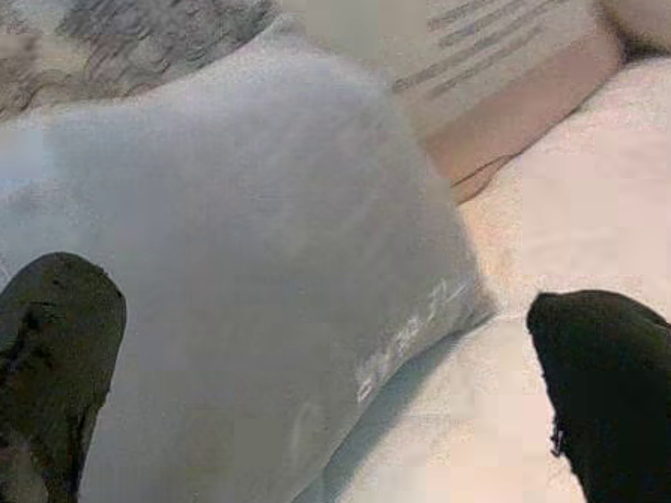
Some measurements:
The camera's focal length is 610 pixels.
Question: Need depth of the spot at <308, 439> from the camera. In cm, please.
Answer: ~30.0 cm

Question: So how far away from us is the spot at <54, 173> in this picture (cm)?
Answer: ~24.2 cm

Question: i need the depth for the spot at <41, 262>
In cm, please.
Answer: ~9.0 cm

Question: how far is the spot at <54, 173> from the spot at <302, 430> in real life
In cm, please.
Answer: ~16.4 cm

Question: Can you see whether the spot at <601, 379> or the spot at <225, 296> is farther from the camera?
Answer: the spot at <225, 296>

